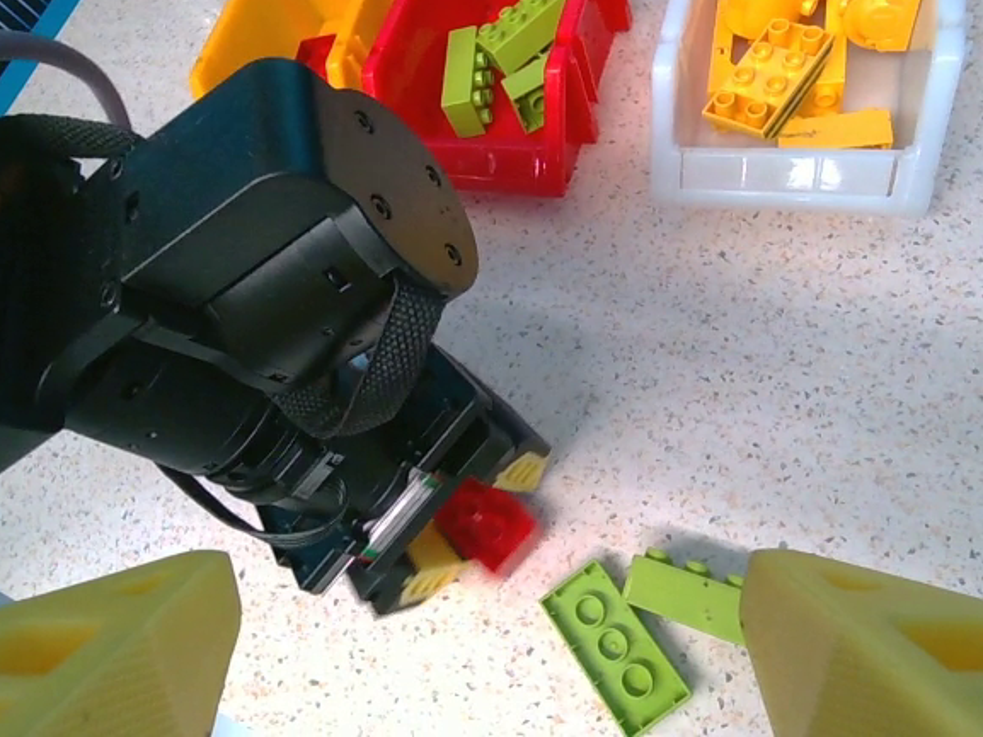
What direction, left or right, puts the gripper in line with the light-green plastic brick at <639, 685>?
Right.
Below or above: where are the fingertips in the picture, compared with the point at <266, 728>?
Above.
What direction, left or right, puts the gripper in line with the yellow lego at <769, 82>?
Right.
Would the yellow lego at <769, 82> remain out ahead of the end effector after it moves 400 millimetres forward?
Nope.
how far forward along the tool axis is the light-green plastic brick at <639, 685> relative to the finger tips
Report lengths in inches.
4.3 inches.
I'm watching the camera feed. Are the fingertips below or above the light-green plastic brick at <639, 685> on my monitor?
Above.
